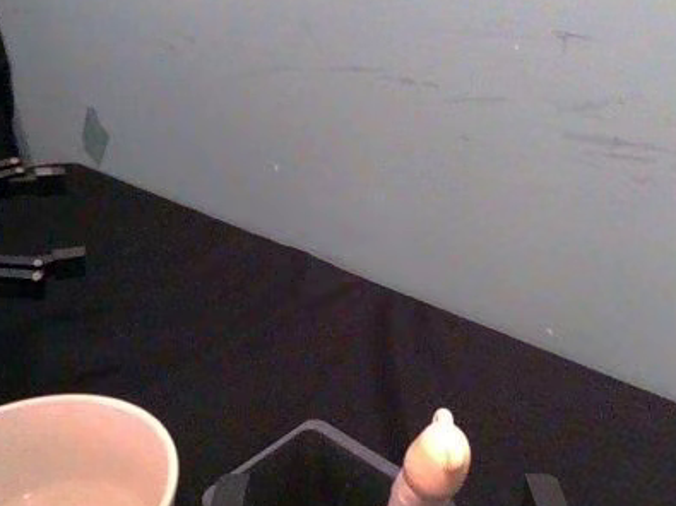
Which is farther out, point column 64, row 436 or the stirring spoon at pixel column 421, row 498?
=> Point column 64, row 436.
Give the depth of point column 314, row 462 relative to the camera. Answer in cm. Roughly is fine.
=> About 24cm.
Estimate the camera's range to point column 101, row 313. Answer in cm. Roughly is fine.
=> About 55cm.
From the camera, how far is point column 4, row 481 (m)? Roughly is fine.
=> About 0.33m.
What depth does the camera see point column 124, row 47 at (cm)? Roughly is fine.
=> About 74cm.
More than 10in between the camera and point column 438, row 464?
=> No.
